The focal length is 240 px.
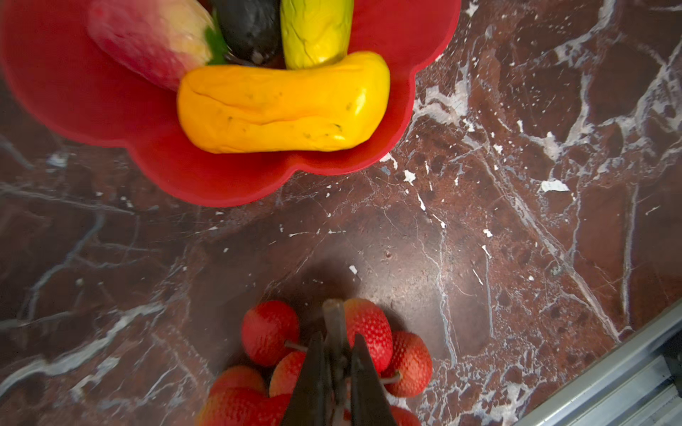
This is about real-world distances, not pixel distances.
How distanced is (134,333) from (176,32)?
0.609ft

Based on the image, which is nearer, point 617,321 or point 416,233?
point 416,233

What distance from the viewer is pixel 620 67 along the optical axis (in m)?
0.218

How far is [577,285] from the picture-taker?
0.214 m

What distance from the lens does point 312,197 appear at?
185 millimetres

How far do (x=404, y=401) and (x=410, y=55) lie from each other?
9.52 inches

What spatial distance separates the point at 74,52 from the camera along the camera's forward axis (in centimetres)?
13.4

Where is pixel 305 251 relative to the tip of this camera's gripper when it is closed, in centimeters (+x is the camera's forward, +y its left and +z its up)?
(9.1, 2.6, 2.2)

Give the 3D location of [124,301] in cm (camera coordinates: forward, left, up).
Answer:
(16.9, 15.3, -5.9)

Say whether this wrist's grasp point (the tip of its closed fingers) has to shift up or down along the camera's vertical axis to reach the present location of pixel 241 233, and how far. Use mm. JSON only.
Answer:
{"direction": "up", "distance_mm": 36}

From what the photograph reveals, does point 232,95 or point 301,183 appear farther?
point 301,183

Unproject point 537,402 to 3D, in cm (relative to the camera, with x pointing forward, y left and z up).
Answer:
(21.0, -17.3, -15.7)

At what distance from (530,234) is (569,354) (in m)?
0.109

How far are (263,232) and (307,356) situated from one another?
115 millimetres

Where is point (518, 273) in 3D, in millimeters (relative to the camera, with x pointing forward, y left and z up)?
(207, -154, -50)

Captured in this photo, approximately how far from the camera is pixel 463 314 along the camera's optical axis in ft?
0.659

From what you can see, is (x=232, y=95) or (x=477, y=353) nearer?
(x=232, y=95)

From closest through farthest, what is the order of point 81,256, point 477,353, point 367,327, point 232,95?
1. point 232,95
2. point 367,327
3. point 81,256
4. point 477,353

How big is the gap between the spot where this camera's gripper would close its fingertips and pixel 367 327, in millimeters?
56

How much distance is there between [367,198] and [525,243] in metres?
0.145

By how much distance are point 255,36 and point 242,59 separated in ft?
0.053

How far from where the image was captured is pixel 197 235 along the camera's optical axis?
0.574 ft

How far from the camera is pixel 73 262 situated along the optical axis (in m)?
0.165

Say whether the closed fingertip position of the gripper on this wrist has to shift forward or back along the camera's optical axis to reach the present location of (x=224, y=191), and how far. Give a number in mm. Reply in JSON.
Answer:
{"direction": "forward", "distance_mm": 37}

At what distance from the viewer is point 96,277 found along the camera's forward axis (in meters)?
0.167

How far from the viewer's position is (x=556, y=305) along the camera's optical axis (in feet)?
0.693

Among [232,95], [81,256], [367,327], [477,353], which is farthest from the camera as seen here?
[477,353]
